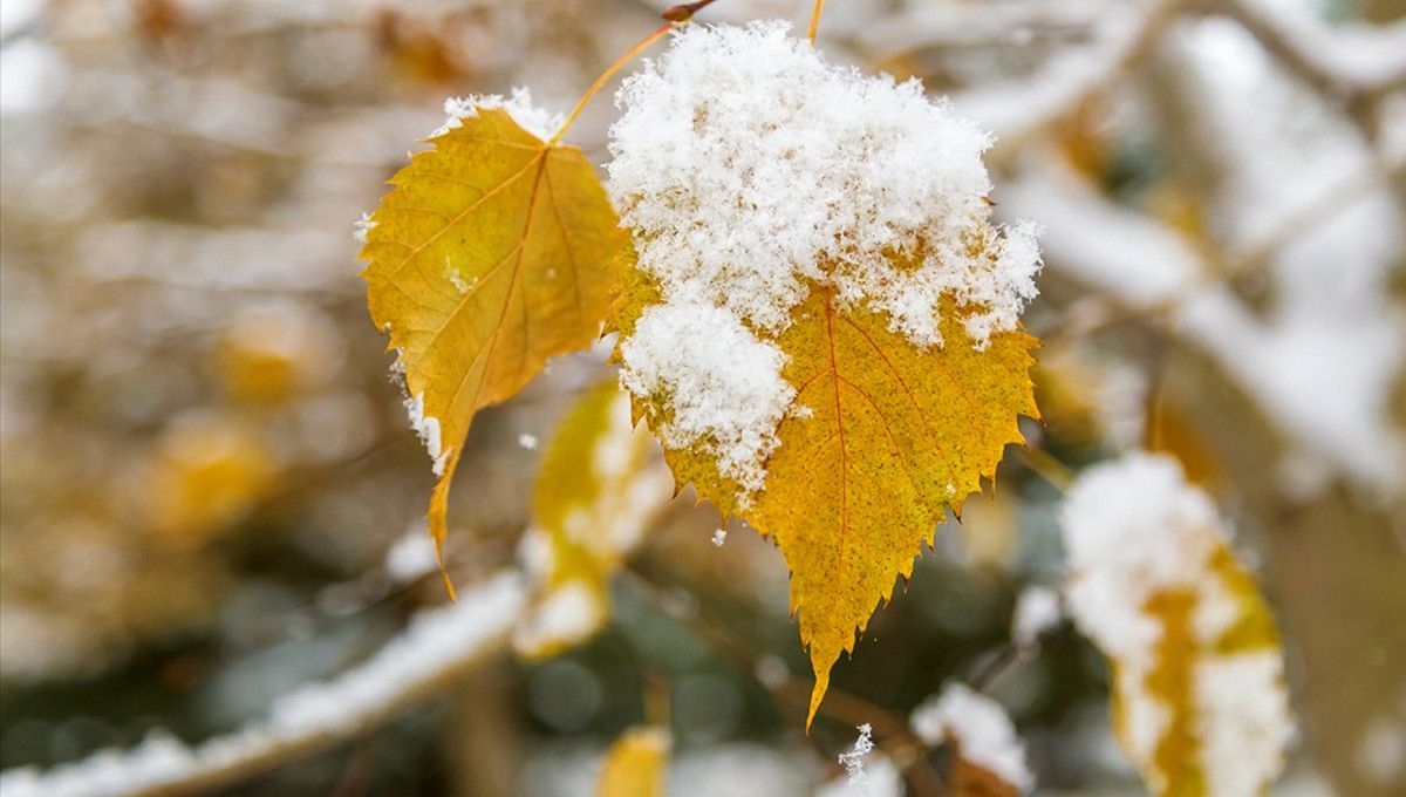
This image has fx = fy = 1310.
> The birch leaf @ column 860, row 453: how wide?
around 3.4 centimeters
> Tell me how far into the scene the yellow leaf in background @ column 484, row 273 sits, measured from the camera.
around 11.9 centimeters
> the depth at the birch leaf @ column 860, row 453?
around 10.3 centimeters
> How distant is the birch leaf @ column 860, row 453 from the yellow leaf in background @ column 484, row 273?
around 3.9 centimeters
